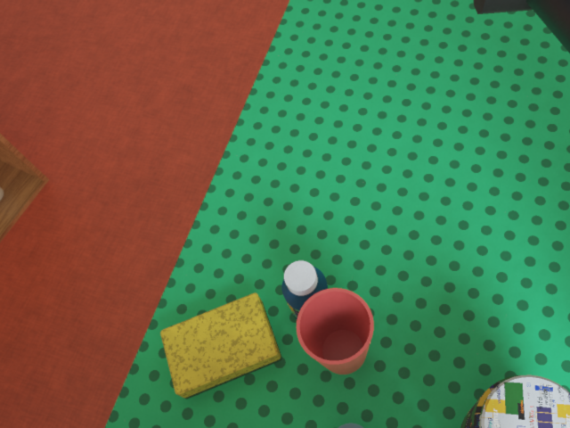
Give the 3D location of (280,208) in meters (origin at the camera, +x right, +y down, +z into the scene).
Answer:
(-0.006, -0.007, 0.680)

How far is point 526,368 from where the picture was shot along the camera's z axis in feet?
1.82

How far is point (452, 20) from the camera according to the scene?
76.4 cm

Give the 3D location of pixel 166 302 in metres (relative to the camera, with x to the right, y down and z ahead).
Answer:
(-0.131, 0.099, 0.651)

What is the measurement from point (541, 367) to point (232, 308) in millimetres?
313

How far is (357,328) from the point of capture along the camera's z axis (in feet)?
1.89

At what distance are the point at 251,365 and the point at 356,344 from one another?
10.9cm

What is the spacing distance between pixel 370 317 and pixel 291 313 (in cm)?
13.5

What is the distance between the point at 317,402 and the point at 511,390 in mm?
211

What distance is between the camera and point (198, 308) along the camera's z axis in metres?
0.64

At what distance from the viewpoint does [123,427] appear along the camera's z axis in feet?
1.96

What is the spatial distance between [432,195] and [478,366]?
0.20 metres

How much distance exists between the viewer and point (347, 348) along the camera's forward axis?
590 millimetres

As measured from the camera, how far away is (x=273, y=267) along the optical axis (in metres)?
0.65

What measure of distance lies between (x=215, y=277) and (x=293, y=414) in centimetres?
17.3

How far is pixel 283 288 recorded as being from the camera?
0.56 meters

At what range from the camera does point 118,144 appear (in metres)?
1.97

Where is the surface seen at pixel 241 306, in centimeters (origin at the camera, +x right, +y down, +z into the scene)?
(-4.5, 9.6, 60.3)
